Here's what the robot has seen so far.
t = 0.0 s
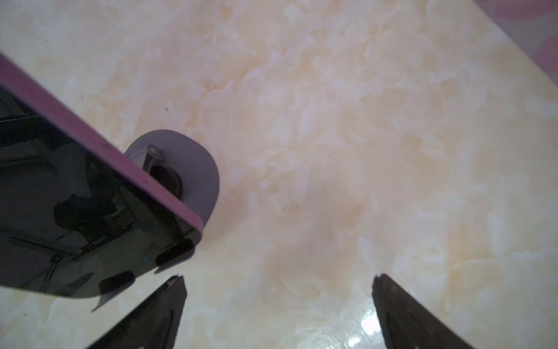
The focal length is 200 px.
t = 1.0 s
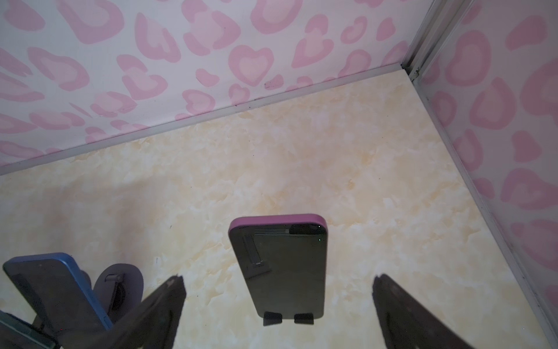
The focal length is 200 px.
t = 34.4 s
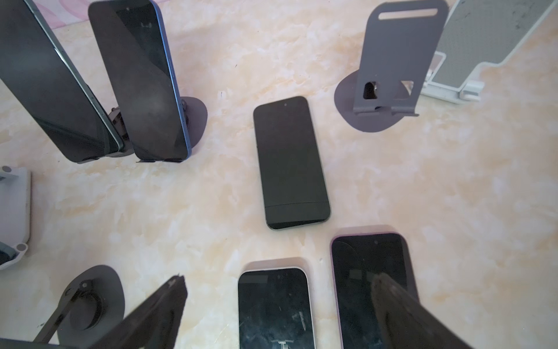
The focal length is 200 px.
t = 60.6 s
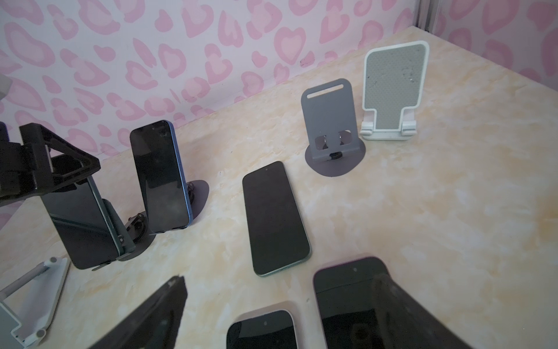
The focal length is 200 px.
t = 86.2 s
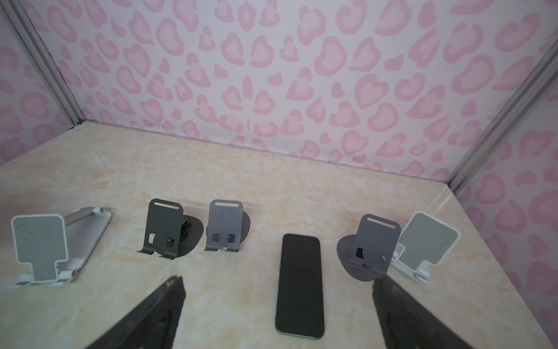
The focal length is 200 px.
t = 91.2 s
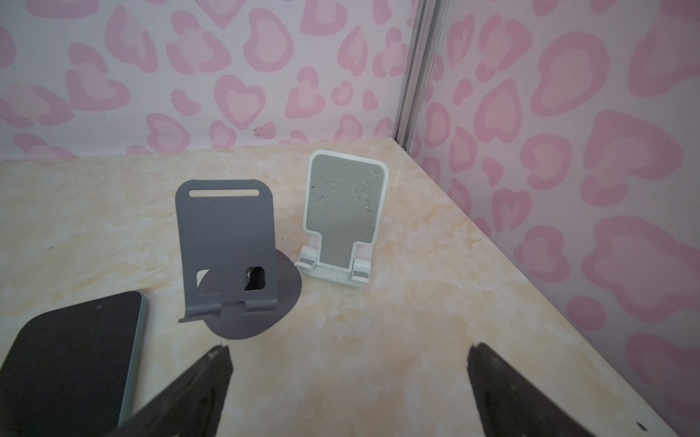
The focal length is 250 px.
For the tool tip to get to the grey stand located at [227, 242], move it 7.7 centimeters to the left, 0.2 centimeters up and 7.6 centimeters forward.
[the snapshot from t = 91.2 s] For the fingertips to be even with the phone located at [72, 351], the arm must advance 4.8 centimeters.
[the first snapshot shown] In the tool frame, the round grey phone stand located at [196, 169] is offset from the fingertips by 5.8 centimeters to the left, 2.6 centimeters up and 7.0 centimeters forward.
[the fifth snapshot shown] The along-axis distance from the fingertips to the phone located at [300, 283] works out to 14.4 centimeters.
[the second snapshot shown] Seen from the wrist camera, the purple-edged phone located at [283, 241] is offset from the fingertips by 0.6 centimeters to the right.
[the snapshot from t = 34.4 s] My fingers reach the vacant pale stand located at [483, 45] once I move 19.6 centimeters to the right, 10.7 centimeters up and 15.2 centimeters forward.
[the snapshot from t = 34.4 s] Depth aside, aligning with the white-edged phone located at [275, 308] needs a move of 0.1 centimeters to the left and 10.2 centimeters down.
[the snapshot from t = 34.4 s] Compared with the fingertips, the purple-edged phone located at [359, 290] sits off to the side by 7.7 centimeters to the right.
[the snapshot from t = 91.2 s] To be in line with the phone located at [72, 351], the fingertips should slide 18.1 centimeters to the left.
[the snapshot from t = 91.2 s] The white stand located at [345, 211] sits 20.7 centimeters from the camera.
